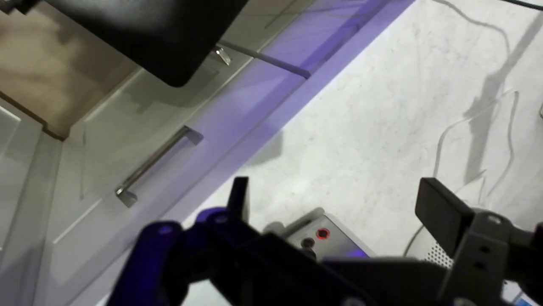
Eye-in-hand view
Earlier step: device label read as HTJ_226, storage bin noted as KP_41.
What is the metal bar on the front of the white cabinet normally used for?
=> It is a handle, used for pulling the drawer or door open.
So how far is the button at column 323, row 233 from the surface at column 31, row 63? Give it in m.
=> 1.141 m.
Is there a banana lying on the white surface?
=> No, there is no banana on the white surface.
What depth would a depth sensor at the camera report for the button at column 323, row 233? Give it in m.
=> 0.379 m.
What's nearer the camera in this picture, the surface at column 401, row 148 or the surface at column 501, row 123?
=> The surface at column 401, row 148.
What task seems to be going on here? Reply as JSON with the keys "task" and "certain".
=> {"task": "moving a gripper over a white surface near a small grey device", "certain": false}
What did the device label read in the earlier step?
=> HTJ_226
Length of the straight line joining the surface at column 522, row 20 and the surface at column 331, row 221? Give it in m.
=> 0.409 m.
